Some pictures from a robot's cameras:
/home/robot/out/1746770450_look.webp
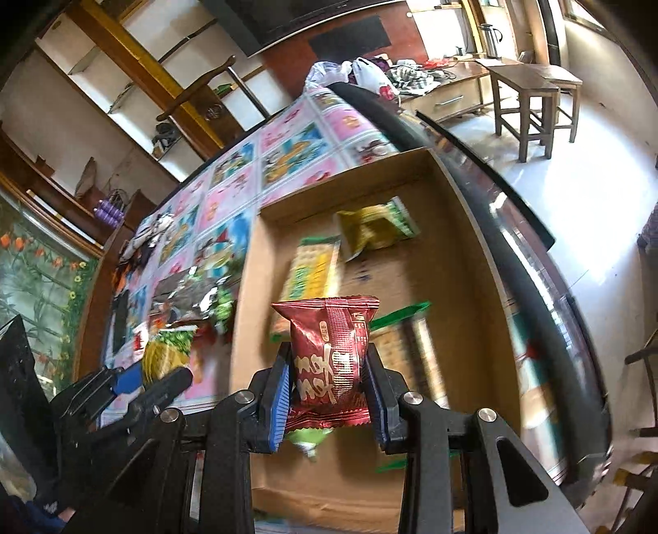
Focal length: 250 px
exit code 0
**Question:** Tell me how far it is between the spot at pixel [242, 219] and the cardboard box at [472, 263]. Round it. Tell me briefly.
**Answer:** Looks like 32 centimetres.

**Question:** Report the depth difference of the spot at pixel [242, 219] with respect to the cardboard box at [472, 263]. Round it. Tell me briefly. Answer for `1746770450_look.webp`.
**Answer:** That's about 20 centimetres.

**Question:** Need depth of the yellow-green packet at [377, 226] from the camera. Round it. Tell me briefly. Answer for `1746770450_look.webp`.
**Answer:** 21 centimetres from the camera.

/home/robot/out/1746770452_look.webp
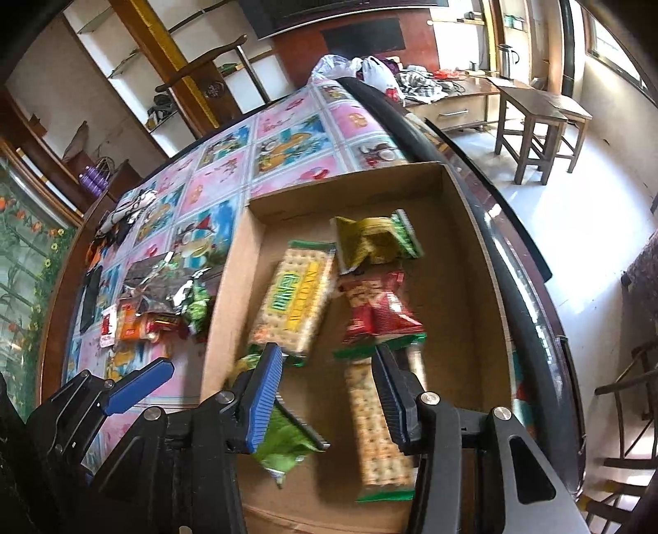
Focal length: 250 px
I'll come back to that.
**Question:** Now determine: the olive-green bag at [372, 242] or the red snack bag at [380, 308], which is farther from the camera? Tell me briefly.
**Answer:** The more distant is the olive-green bag.

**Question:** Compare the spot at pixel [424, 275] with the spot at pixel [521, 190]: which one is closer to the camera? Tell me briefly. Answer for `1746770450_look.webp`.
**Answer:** It's the spot at pixel [424, 275].

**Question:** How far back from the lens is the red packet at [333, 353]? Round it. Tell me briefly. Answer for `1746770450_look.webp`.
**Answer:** Around 11 centimetres.

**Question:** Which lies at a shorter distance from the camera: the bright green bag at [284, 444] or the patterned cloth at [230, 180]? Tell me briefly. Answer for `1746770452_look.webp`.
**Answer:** The bright green bag, I think.

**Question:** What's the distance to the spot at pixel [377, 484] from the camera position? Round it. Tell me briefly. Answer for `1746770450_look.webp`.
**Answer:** Depth: 14 centimetres.

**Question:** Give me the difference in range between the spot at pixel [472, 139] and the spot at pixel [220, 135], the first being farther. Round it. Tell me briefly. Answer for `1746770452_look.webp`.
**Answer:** Looks like 75 centimetres.

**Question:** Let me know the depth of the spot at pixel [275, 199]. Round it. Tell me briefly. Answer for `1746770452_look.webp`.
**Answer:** That's 25 centimetres.

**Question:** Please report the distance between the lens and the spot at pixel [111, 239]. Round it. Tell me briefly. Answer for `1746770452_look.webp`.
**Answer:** About 48 centimetres from the camera.

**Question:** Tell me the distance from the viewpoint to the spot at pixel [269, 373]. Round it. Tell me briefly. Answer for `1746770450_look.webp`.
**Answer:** 10 centimetres.

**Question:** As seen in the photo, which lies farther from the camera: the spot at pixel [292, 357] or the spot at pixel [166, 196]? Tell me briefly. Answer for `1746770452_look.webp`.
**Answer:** It would be the spot at pixel [166, 196].

